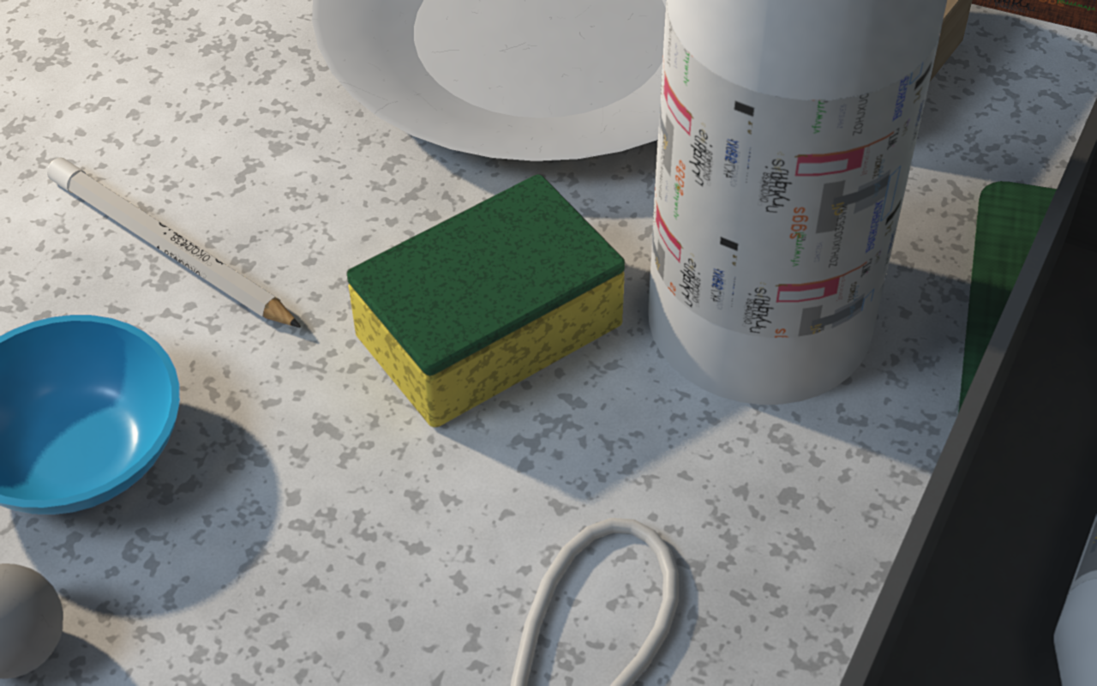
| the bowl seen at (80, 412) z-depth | 63.9 centimetres |
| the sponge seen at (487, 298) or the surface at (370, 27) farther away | the surface at (370, 27) |
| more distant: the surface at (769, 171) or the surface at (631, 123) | the surface at (631, 123) |
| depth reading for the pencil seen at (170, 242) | 68.5 centimetres |
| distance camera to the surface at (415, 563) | 60.2 centimetres |
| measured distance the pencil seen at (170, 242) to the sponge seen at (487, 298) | 14.3 centimetres |
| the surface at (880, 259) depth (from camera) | 60.6 centimetres |
